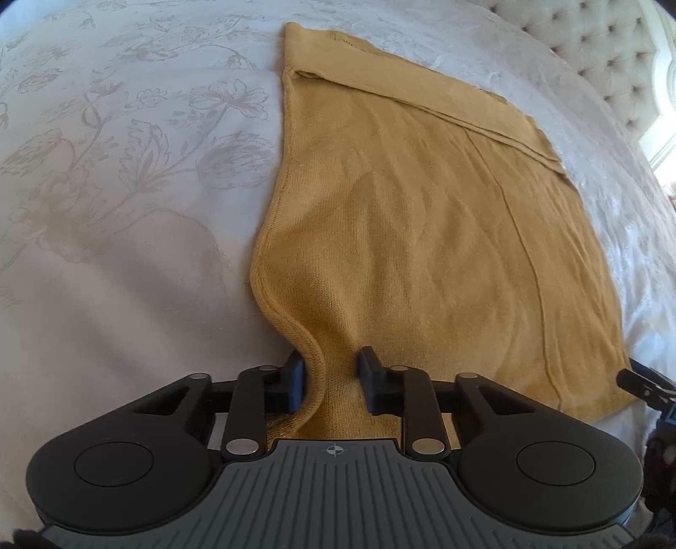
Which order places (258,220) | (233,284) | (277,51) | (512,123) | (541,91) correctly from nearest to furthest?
(233,284)
(258,220)
(277,51)
(512,123)
(541,91)

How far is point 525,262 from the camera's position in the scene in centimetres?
22.6

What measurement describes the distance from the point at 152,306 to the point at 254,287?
5.3 centimetres

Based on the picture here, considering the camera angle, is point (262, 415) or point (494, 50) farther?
point (494, 50)

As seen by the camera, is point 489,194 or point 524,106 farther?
point 524,106

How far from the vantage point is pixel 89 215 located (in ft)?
0.47

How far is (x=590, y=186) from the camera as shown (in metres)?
0.42

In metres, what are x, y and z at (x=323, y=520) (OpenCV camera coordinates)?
(-0.002, 0.040, 0.042)

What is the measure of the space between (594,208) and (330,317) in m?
0.50

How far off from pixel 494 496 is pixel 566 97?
1.18 metres

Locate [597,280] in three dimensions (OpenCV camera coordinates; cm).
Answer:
(29.2, -0.2, 25.5)

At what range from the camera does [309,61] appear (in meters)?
0.28

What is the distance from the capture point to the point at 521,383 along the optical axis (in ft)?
0.58

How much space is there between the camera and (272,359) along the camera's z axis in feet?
0.47

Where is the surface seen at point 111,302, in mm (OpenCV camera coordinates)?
(-111, 10, 130)

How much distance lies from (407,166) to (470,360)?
155mm

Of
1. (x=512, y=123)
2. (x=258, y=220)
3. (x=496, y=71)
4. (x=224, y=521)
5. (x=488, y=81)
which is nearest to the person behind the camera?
(x=224, y=521)

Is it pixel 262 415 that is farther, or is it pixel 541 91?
pixel 541 91

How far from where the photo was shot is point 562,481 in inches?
1.58

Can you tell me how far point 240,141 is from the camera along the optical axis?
7.78 inches

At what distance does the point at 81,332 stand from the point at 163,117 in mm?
167

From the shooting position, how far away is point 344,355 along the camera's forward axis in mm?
149

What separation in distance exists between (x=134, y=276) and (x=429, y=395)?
0.478 feet
